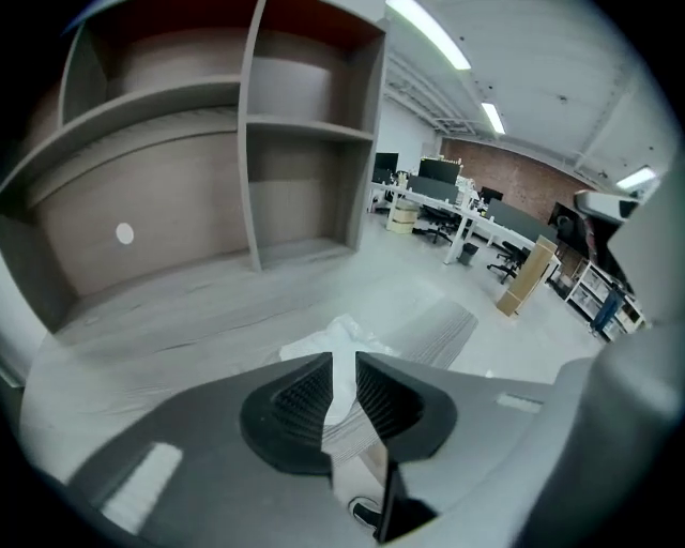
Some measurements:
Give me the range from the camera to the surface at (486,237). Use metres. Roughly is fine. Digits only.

3.36

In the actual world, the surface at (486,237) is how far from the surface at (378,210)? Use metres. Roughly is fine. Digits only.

3.00

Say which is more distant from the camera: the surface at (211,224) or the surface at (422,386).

surface at (211,224)

